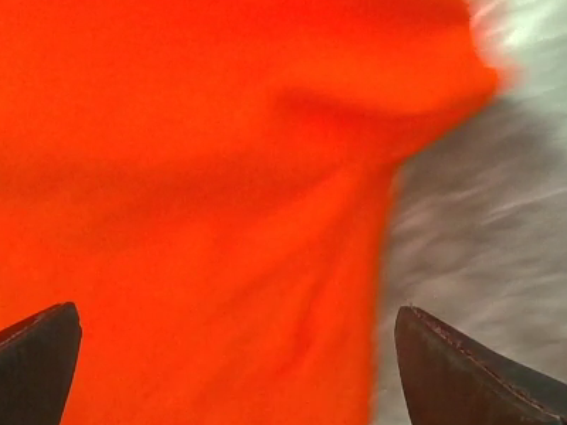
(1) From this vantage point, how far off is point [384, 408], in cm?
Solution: About 29.5 cm.
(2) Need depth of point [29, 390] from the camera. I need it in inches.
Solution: About 4.5 in.
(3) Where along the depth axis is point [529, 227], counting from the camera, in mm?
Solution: About 289 mm.
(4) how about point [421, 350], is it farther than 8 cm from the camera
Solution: Yes.
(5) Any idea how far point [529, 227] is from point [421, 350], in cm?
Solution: About 18.8 cm.
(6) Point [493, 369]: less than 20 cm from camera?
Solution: Yes.
